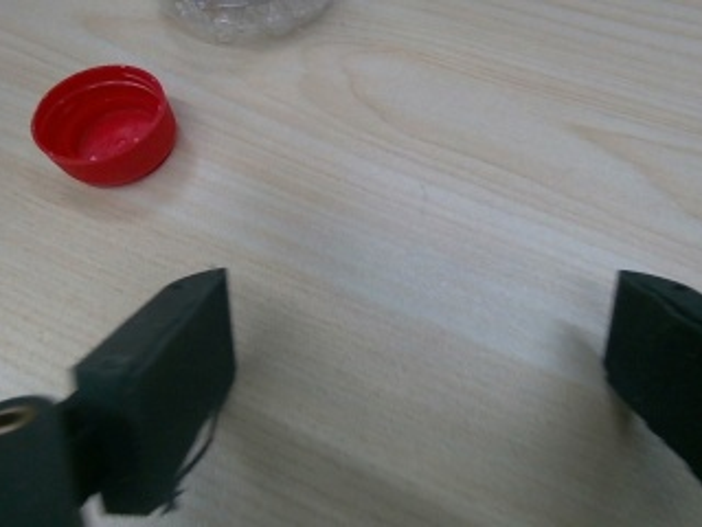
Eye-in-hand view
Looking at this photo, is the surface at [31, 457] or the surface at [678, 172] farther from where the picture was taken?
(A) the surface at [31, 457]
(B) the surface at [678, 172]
B
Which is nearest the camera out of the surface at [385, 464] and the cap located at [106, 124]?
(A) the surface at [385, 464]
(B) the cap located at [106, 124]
A
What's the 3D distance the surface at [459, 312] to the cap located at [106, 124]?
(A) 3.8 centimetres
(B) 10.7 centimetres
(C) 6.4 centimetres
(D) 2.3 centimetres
B
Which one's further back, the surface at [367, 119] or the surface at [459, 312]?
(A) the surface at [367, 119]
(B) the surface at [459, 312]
A
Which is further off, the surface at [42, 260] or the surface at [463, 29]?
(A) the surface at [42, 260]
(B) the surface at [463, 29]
B
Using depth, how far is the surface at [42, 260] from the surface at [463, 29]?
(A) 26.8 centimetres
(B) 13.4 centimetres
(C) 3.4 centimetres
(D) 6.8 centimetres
B
